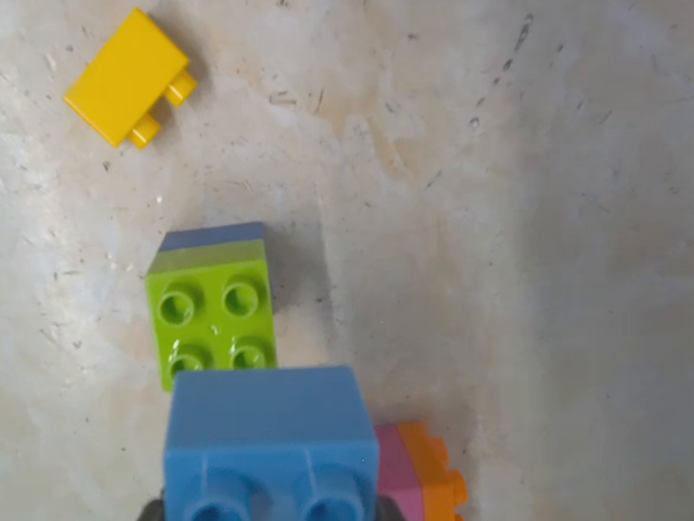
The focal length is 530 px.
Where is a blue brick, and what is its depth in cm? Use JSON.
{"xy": [271, 452], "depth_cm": 7.7}
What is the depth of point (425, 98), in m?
0.165
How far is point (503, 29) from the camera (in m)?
0.162
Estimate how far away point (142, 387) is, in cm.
18.2
